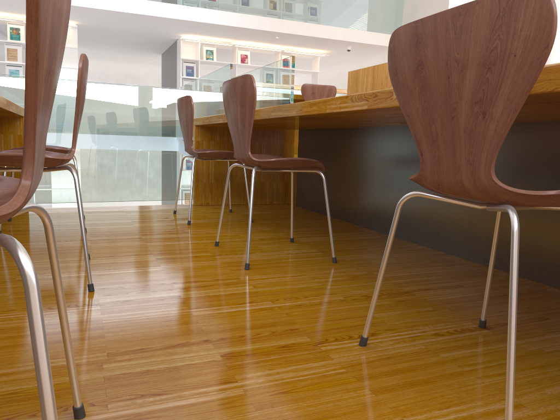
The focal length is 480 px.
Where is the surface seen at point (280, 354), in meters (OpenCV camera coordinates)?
(0.00, 0.31, 1.05)

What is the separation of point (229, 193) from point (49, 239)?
242cm

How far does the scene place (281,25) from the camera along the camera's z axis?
8295mm

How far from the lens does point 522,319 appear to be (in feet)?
4.34

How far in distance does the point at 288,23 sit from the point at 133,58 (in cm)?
489

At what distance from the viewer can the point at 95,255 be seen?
6.19ft

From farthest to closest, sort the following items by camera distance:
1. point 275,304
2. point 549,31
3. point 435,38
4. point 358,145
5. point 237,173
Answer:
point 237,173 > point 358,145 > point 275,304 > point 435,38 > point 549,31

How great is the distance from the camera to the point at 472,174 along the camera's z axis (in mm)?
842

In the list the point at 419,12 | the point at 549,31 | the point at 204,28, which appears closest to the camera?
the point at 549,31

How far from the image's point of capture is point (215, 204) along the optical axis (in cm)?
347

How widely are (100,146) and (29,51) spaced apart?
2910 mm

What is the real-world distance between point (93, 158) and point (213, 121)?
86 centimetres

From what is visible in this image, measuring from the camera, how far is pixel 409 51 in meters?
0.94

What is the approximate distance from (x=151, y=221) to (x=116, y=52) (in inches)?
366

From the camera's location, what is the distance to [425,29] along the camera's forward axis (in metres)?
0.88

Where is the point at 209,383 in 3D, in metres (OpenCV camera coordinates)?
(-0.13, 0.33, 0.92)

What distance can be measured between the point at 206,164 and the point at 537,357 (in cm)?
265

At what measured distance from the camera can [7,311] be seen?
1252 millimetres

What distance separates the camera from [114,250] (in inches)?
77.6

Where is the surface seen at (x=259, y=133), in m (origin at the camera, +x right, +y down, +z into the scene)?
(-0.15, -0.55, 3.53)

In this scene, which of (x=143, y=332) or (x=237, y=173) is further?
(x=237, y=173)

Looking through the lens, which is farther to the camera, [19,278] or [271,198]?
[271,198]

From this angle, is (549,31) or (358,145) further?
(358,145)
